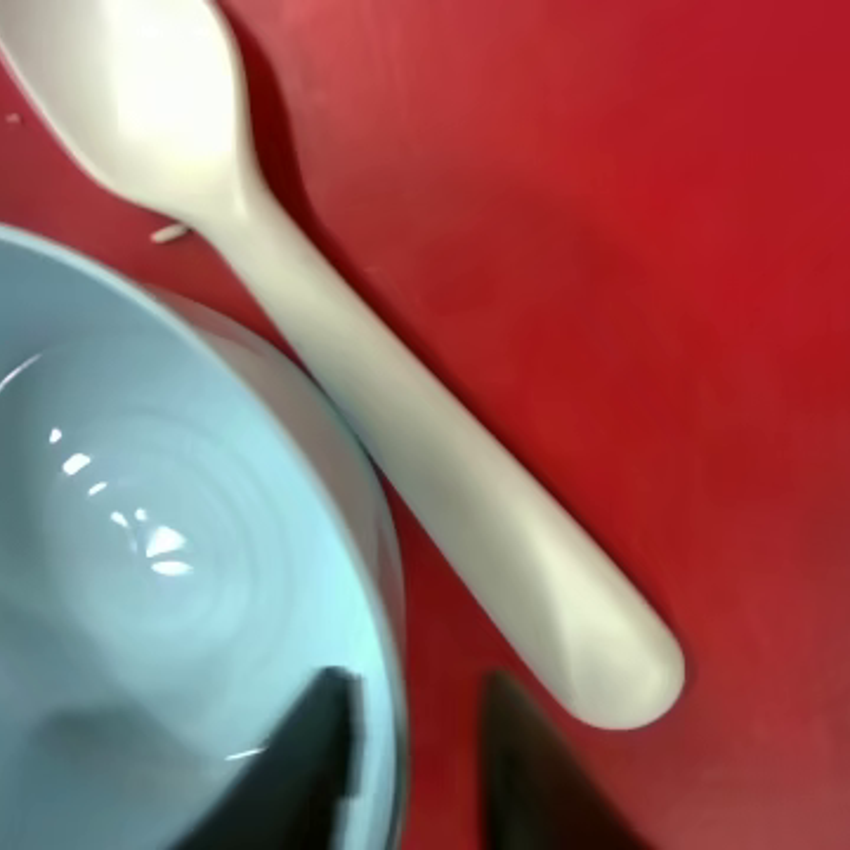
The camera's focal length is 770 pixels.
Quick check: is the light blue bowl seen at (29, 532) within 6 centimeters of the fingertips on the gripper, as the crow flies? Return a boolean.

false

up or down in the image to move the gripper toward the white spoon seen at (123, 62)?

up

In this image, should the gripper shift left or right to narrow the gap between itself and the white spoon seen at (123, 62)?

left

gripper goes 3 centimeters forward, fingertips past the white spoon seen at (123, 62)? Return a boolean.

false

